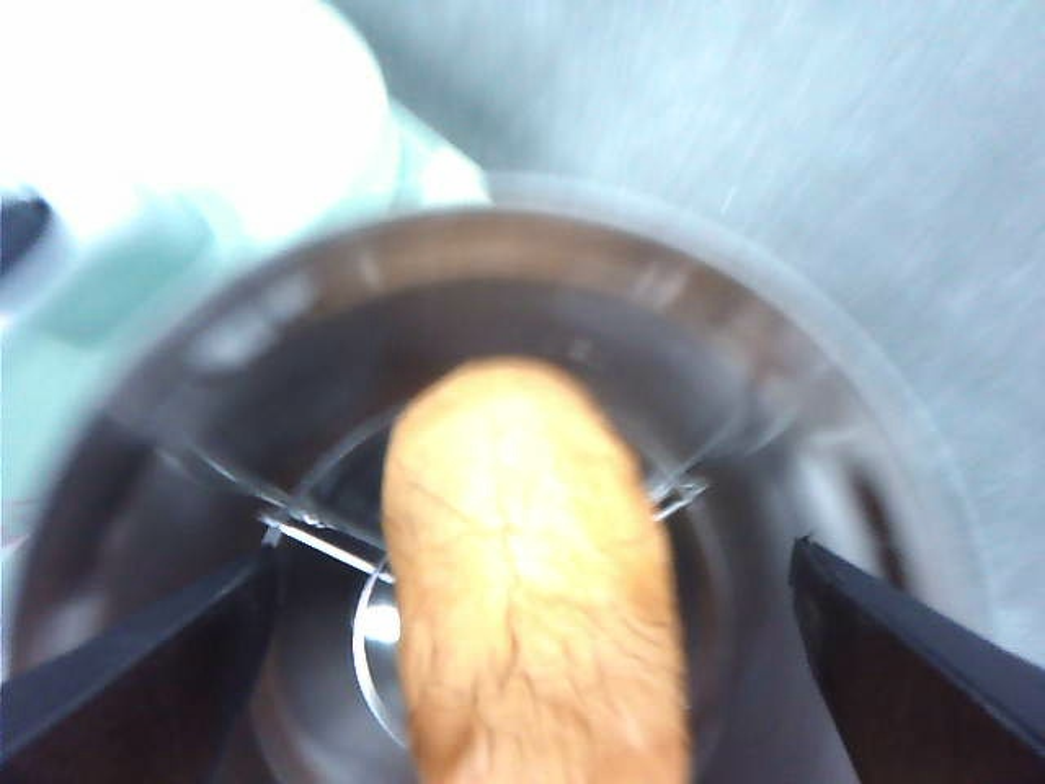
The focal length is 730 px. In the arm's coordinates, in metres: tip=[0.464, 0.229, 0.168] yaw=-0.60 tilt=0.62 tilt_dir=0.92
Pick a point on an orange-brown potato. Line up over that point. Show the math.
Orange-brown potato: at (533, 572)
Going straight down, the gripper lands at: (541, 566)
Gap right in the image ≈ -0.002 m
Gap up in the image ≈ -0.001 m
Image right, in the arm's axes = (cos(yaw), sin(yaw)) = (cos(-0.60), sin(-0.60)) = (0.825, -0.565)
Image up, in the arm's axes = (-sin(yaw), cos(yaw)) = (0.565, 0.825)
Move = gap right × image right + gap up × image up = -0.002 × (0.825, -0.565) + (-0.001) × (0.565, 0.825) = (-0.002, 0.000) m
Goal = tip + move = (0.464, 0.229) + (-0.002, 0.000) = (0.462, 0.229) m
Distance to move = √((-0.002)² + 0.000²) = 0.002 m
Already lined up (within 0.02 m)? 0.002 < 0.02, so yes
